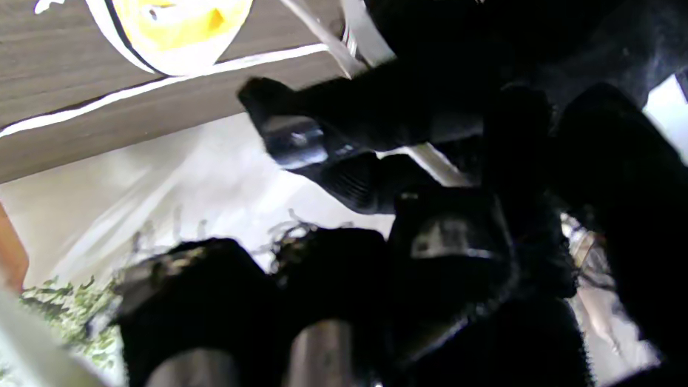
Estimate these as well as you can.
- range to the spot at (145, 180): 487 millimetres.
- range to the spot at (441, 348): 65 millimetres.
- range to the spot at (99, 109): 342 millimetres.
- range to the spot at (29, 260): 424 millimetres.
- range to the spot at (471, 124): 108 millimetres.
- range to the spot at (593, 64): 99 millimetres.
